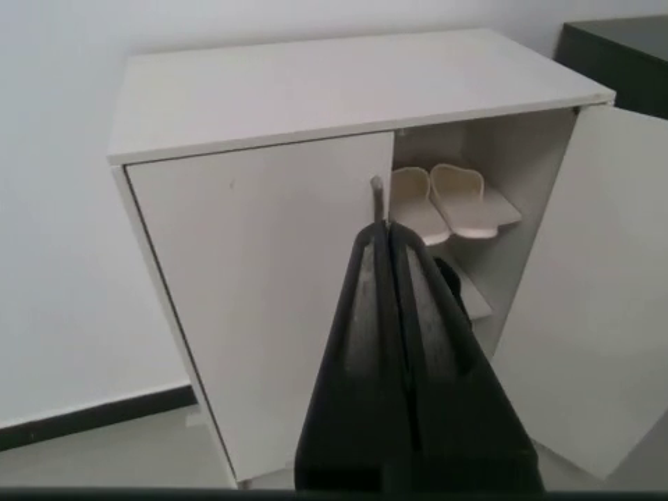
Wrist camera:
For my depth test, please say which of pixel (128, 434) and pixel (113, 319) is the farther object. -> pixel (128, 434)
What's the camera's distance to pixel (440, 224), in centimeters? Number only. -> 68.3
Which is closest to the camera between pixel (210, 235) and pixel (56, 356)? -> pixel (210, 235)
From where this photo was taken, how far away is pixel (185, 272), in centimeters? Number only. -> 50.9
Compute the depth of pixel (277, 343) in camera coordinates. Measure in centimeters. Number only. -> 63.3
